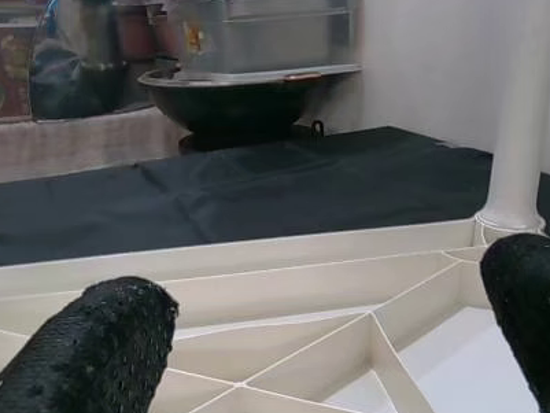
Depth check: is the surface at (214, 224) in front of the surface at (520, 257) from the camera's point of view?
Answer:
nope
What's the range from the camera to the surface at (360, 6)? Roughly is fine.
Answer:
roughly 97 centimeters
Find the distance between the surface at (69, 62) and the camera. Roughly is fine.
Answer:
roughly 116 centimeters
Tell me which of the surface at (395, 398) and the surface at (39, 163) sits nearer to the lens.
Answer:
the surface at (395, 398)
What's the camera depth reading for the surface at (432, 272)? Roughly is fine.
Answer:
roughly 40 centimeters
